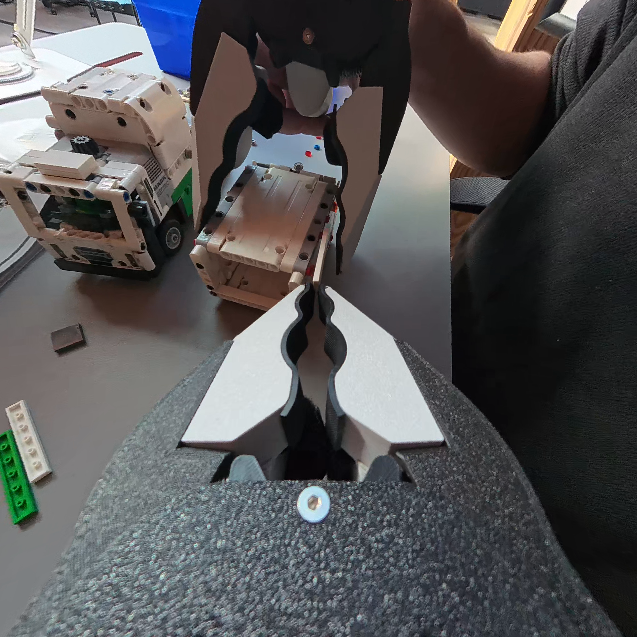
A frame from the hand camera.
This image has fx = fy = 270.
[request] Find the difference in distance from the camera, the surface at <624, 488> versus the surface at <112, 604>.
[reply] 10cm
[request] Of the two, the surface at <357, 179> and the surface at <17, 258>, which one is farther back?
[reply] the surface at <17, 258>
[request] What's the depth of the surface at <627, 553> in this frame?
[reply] 13cm
